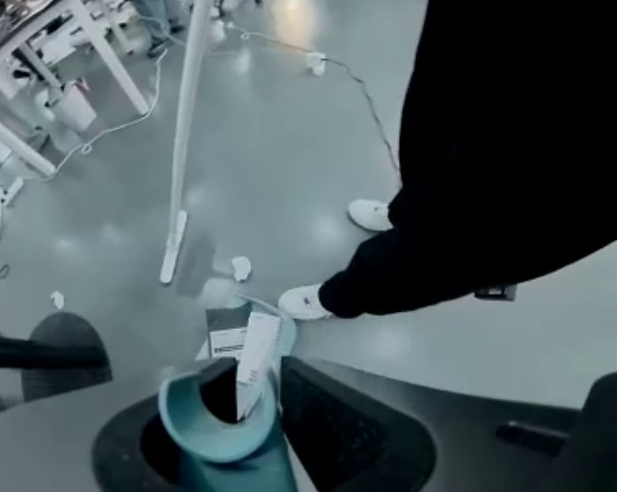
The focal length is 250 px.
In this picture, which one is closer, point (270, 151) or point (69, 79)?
point (270, 151)

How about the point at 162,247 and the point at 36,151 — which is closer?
the point at 162,247

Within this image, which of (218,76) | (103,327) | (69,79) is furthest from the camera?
(69,79)

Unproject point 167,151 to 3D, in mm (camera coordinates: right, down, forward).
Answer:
(-662, -463, 1012)

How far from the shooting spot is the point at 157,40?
1316 millimetres

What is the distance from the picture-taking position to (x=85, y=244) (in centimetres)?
83.4

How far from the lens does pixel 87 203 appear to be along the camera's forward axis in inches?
35.70

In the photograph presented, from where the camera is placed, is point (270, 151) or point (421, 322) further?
point (270, 151)

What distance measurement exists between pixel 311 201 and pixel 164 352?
2.501ft

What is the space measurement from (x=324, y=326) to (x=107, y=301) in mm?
833

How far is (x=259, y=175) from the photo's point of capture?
3.164ft

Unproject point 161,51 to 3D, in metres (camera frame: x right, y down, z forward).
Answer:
(-1.062, -1.516, 1.366)

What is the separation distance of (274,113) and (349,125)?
36.1 cm

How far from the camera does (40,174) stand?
98.3 centimetres

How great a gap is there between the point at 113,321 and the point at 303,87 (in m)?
1.406

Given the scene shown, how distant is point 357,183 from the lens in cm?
96.3

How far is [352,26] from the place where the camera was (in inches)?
56.60

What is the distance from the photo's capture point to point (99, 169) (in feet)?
3.222

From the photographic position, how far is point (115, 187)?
940 millimetres

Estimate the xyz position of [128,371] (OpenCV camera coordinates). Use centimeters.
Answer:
(-62.0, 46.3, 67.7)

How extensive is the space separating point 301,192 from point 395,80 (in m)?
0.906

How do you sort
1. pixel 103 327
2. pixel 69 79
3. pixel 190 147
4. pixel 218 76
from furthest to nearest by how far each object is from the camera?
pixel 69 79 > pixel 218 76 > pixel 190 147 > pixel 103 327

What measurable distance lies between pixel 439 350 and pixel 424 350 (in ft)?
0.177
